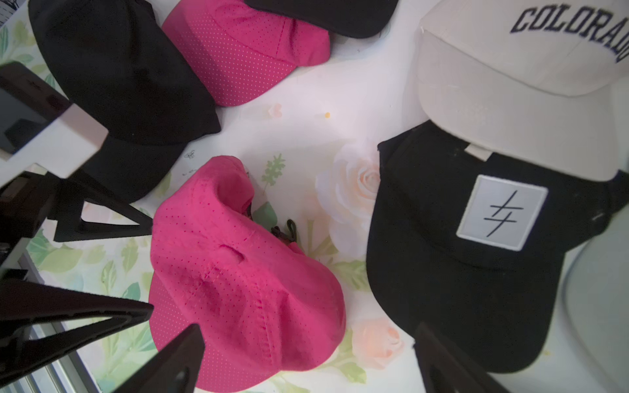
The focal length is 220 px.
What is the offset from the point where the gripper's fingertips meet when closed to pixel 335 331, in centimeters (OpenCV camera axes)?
(1.9, 3.7, 6.9)

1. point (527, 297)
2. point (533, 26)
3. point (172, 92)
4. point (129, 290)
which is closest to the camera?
point (533, 26)

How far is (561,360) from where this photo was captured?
0.653 feet

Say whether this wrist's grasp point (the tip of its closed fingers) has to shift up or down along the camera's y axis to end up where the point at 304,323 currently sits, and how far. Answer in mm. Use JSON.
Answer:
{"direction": "down", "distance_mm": 30}

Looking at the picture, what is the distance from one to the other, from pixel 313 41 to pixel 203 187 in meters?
0.205

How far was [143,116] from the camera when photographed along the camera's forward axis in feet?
0.796

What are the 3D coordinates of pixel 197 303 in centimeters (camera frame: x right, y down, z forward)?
(-7.6, 6.2, 15.1)

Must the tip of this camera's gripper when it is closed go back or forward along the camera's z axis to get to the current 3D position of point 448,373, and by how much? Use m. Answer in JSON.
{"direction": "back", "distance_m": 0.024}

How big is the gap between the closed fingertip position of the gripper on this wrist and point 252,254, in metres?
0.064

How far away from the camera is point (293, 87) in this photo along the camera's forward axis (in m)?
0.262

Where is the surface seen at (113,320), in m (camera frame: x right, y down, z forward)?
(-0.138, 0.075, 0.155)

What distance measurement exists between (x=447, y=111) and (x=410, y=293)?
151mm

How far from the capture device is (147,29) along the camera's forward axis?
219 millimetres

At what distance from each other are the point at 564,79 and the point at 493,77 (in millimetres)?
46

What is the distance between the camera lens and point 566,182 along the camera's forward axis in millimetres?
173

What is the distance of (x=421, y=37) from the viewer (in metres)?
0.224

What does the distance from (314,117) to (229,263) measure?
17.9cm

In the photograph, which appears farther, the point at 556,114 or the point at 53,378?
the point at 53,378

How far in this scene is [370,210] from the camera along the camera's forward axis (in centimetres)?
23.5

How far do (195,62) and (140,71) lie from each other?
64 millimetres

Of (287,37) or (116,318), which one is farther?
(287,37)

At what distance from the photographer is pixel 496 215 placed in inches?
7.02

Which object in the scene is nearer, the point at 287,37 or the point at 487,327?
the point at 487,327

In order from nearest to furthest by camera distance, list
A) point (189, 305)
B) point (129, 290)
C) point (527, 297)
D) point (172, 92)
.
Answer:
point (189, 305), point (527, 297), point (172, 92), point (129, 290)

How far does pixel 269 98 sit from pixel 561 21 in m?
0.256

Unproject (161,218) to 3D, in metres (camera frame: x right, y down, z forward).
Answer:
(-0.100, 0.008, 0.148)

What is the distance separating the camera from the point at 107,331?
0.152 metres
